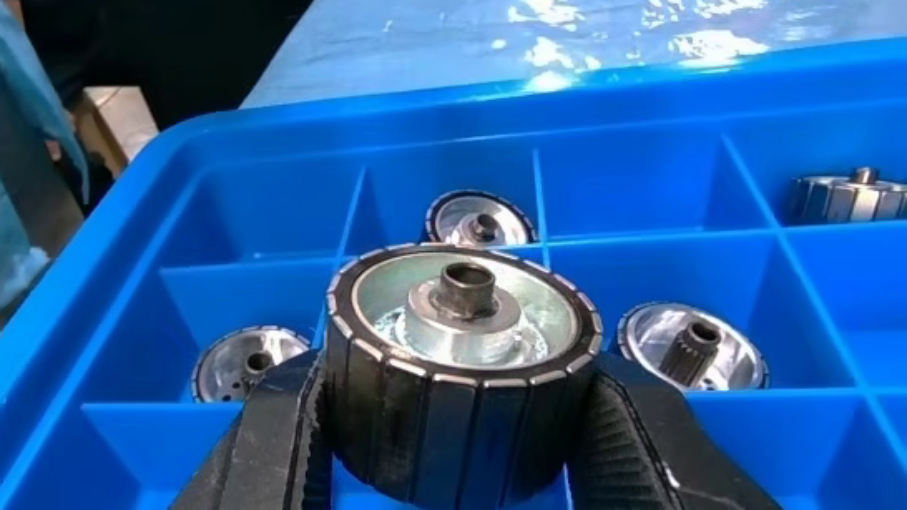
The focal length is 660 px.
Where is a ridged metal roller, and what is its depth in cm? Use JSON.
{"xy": [462, 348], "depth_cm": 7.9}
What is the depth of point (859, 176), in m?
0.173
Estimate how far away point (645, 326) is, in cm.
15.0
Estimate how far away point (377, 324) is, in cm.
8.4
